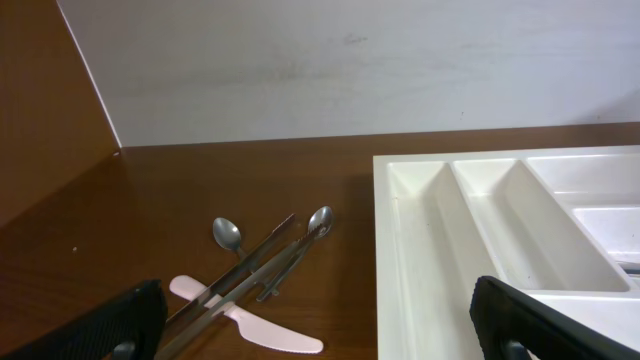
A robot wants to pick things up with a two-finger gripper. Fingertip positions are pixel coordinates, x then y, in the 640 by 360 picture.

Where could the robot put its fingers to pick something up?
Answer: [[203, 236], [254, 240]]

